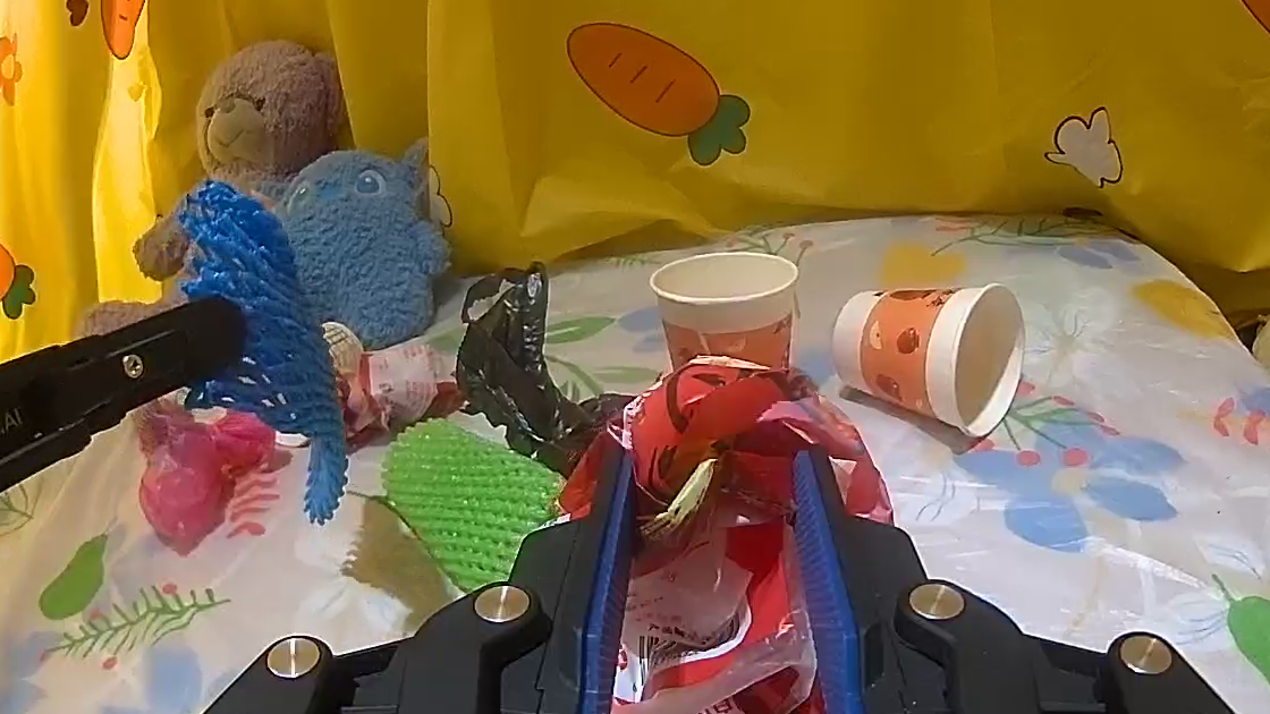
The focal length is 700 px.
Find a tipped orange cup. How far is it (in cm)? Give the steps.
Location: (929, 355)
Opposite edges: (927, 289), (927, 418)
Apparent size = 418 - 289 = 129 px
Actual size: about 6.0 cm
Depth = focal length * actual size / apparent size = 700 * 6.0 / 129 = 32.6 cm
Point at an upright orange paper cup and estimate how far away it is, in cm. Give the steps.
Location: (727, 304)
Opposite edges: (657, 308), (795, 310)
Apparent size = sqrt((795 - 657)^2 + (310 - 308)^2) = 138 px
Actual size: about 6.2 cm
Depth = focal length * actual size / apparent size = 700 * 6.2 / 138 = 31.4 cm
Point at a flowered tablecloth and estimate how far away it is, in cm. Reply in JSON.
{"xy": [1115, 490], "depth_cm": 25.8}
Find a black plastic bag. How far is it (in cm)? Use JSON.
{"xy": [522, 364], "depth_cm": 30.1}
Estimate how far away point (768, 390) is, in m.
0.115
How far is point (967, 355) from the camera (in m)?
0.300
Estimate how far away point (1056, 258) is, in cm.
43.3
